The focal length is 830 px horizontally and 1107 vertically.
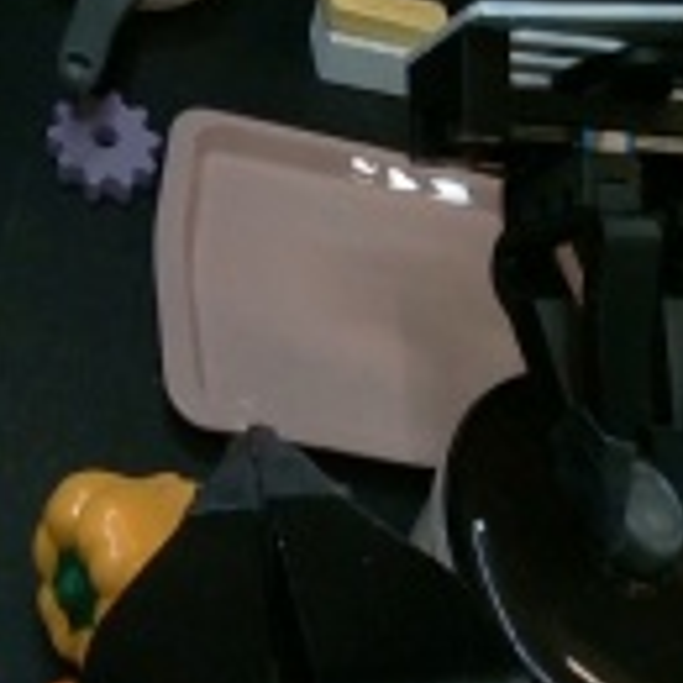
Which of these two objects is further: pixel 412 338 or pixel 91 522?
pixel 412 338

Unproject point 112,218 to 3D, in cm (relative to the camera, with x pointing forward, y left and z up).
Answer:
(39.6, 11.3, 4.6)

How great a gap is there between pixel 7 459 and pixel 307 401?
13.5 centimetres

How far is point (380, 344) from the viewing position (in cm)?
41.5

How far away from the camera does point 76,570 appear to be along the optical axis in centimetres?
25.8

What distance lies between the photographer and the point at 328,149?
1.536 feet

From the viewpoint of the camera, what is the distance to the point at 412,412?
40.1 cm

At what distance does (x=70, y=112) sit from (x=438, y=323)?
208 millimetres

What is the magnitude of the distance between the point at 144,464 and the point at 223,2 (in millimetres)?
276

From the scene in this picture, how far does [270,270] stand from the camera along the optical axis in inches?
16.33

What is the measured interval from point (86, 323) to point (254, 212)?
0.109 m

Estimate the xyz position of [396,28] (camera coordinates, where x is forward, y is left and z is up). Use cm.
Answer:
(52.6, -3.3, 14.7)

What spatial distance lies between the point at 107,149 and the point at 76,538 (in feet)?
0.654

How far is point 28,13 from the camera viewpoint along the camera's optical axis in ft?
1.488

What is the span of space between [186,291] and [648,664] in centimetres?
22.1

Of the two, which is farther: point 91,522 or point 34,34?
point 34,34

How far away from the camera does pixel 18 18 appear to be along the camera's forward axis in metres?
0.448

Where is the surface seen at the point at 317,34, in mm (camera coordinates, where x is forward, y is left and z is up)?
(526, 16, 146)

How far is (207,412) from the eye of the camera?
0.347 m

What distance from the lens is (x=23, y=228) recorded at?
374 mm
